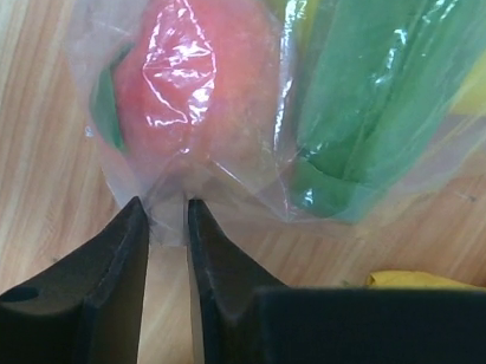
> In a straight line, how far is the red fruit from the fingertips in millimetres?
roughly 43 mm
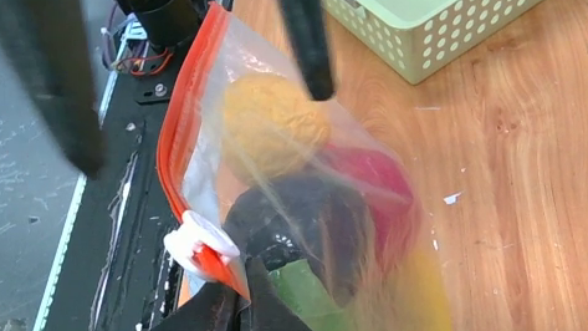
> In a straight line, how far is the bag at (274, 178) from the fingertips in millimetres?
roughly 41 mm
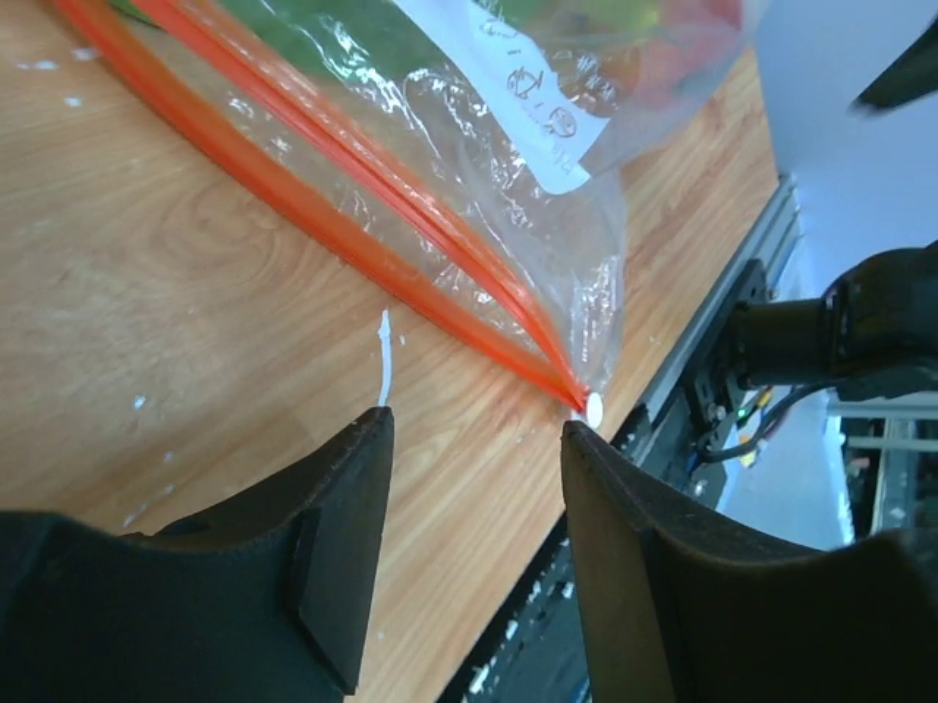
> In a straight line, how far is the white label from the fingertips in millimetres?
roughly 98 mm
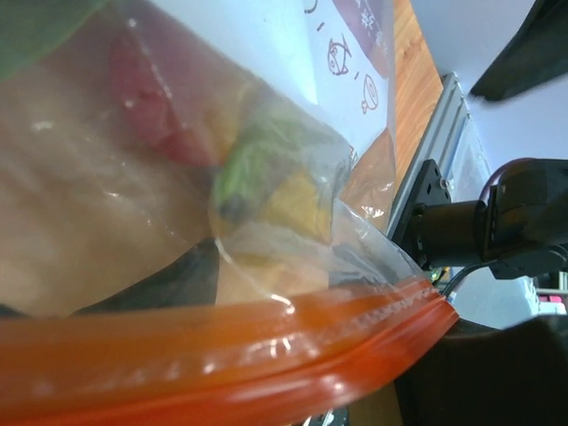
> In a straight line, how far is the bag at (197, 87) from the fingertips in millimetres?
roughly 102 mm
